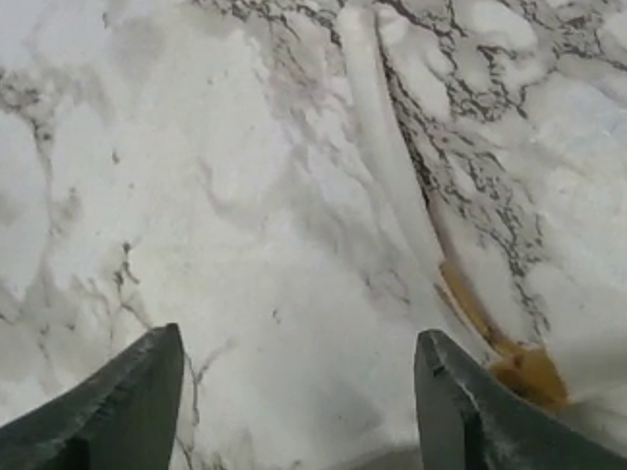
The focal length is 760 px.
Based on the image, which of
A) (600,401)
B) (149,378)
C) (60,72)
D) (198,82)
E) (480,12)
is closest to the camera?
(149,378)

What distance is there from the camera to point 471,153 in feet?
0.60

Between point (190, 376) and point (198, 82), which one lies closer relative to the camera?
point (190, 376)

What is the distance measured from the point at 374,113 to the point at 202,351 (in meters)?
0.08

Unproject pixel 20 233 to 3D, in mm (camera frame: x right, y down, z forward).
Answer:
(-108, -1, 281)

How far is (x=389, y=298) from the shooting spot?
7.43 inches

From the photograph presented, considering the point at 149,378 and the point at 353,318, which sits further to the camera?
the point at 353,318

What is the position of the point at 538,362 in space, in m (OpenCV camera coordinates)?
(0.043, 0.024, 0.142)

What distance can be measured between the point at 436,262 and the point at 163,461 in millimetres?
83

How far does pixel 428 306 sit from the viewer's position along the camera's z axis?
18.2 centimetres

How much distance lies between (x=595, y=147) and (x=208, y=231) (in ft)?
0.37

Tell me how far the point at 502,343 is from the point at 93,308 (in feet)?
0.46

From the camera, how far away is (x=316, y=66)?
215mm

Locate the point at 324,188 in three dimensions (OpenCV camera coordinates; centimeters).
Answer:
(0.3, -1.2, 20.6)

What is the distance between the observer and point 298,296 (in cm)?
20.4

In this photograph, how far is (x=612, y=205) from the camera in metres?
0.16

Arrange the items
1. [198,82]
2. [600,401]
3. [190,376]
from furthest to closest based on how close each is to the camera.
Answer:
[198,82]
[190,376]
[600,401]

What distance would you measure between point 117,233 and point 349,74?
9.6 centimetres

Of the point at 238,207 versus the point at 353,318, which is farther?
the point at 238,207

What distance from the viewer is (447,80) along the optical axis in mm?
191

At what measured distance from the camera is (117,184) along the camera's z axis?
25.5 centimetres

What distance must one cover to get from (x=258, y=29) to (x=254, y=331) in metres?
0.09

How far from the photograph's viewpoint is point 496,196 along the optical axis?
178 mm
